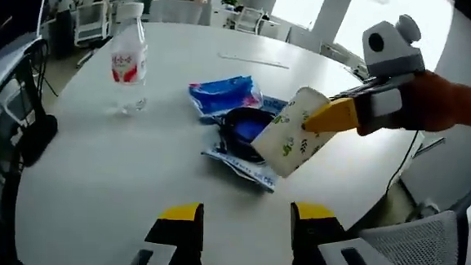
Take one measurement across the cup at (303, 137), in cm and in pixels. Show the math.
Actual size ≈ 5.1 cm
Opposite edges: (279, 113), (317, 151)
Size in the image = √((317 − 279)² + (151 − 113)²) = 54 px
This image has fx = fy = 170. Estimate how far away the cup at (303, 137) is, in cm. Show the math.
Distance = focal length × actual size ÷ size in the image = 170 × 5.1 ÷ 54 = 16.1 cm
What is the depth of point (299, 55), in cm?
97.2
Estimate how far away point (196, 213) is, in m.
0.098
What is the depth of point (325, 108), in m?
0.135
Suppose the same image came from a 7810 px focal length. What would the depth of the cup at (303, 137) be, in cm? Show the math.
Distance = focal length × actual size ÷ size in the image = 7810 × 5.1 ÷ 54 = 737.6 cm
